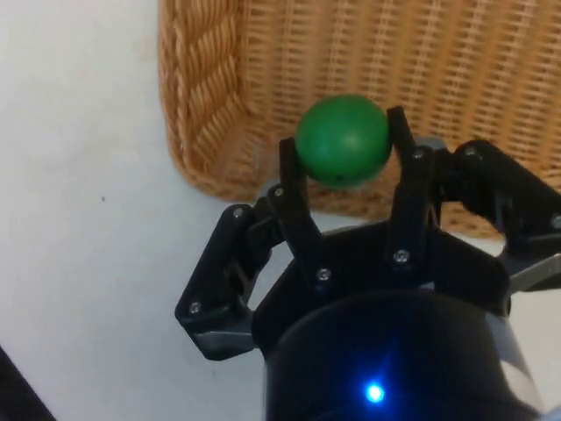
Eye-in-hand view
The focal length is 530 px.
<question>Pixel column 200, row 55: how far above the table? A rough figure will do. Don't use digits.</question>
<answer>four centimetres</answer>
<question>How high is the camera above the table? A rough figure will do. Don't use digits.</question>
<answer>thirty-four centimetres</answer>
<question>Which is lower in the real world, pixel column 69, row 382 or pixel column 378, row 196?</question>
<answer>pixel column 69, row 382</answer>
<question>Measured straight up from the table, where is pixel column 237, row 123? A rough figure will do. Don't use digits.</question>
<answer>two centimetres</answer>
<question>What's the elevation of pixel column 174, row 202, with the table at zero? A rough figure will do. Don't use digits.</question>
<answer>zero centimetres</answer>
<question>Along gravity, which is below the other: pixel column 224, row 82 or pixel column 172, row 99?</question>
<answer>pixel column 224, row 82</answer>
